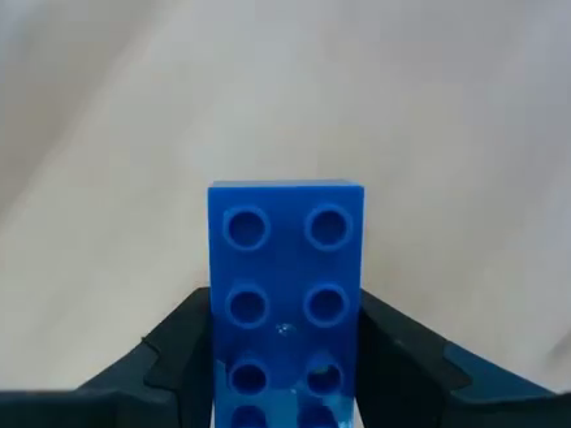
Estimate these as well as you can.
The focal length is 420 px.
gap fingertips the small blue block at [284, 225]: 34mm
